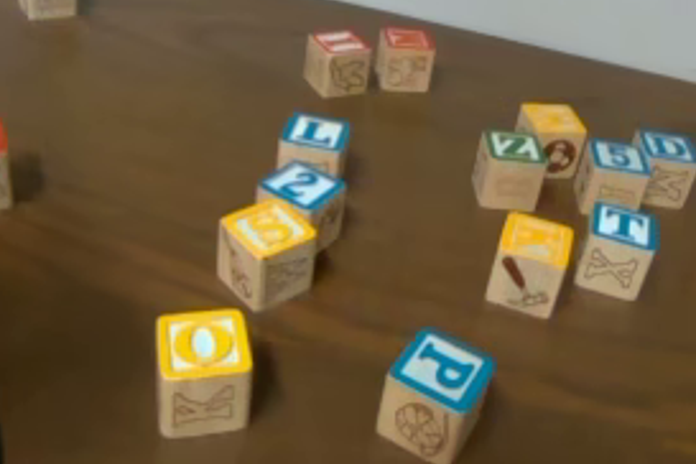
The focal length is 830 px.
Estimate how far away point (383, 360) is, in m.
0.326
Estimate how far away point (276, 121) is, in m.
0.466
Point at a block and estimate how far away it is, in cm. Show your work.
Location: (434, 386)
Endpoints: (406, 450), (459, 343)
Span in pixels = √((459 - 406)² + (450 - 343)²) = 119 px
Real span ≈ 4.2 cm
Depth = focal length × real span / span in pixels = 830 × 4.2 / 119 = 29.3 cm
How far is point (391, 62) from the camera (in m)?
0.511
